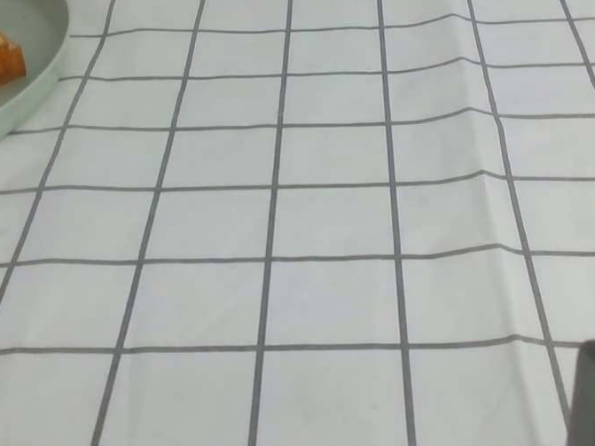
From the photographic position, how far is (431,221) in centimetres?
30.3

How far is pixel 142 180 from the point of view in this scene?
332 millimetres

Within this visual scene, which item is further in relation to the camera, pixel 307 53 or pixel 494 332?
pixel 307 53

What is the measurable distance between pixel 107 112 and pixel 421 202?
153mm

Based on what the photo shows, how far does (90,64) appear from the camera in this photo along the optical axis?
0.40 meters

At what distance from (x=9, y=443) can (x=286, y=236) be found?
117mm

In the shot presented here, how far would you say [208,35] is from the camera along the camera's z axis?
409 mm

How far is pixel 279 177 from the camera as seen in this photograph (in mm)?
327

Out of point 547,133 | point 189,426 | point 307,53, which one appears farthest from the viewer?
point 307,53

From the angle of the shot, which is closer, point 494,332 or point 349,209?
point 494,332

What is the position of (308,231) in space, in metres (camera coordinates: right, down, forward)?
(0.004, 0.003, 0.304)

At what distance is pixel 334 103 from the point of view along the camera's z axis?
360mm

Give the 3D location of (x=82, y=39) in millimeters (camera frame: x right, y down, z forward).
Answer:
(-111, -95, 415)

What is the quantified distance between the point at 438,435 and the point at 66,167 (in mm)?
193

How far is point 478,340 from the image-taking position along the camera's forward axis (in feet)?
0.86

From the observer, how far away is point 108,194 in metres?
0.33

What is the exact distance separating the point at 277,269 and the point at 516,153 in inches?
4.44

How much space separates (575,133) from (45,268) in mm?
218

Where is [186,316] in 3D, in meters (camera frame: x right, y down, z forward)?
(-0.038, 0.032, 0.280)

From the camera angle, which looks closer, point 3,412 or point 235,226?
point 3,412

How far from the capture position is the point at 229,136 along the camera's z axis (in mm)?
349

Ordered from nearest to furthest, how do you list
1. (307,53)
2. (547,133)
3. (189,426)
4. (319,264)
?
(189,426) → (319,264) → (547,133) → (307,53)

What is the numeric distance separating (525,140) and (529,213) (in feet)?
0.14
